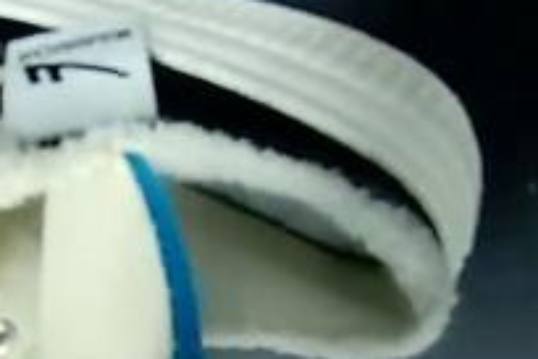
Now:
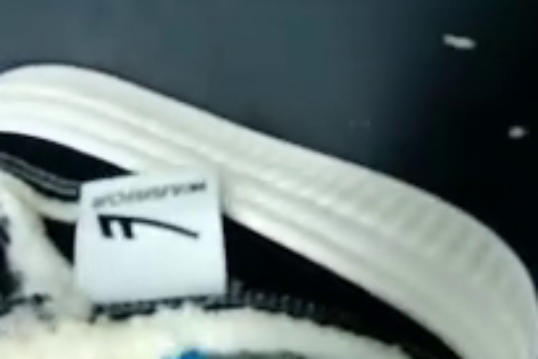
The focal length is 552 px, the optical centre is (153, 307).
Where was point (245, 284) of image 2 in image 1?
[176, 116]
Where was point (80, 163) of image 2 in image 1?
[1, 29]
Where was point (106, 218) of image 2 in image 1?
[32, 68]
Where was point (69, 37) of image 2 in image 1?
out of view
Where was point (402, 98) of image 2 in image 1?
out of view
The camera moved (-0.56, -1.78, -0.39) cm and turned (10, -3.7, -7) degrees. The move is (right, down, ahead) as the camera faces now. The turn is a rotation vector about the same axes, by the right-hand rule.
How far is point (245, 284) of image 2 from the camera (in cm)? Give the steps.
Match in image 1: (176, 116)
Lens distortion: too large to triangulate
Depth ~ 12.7 cm
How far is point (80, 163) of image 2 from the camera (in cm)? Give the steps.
Match in image 1: (1, 29)
Lens distortion: too large to triangulate
Depth ~ 16.0 cm
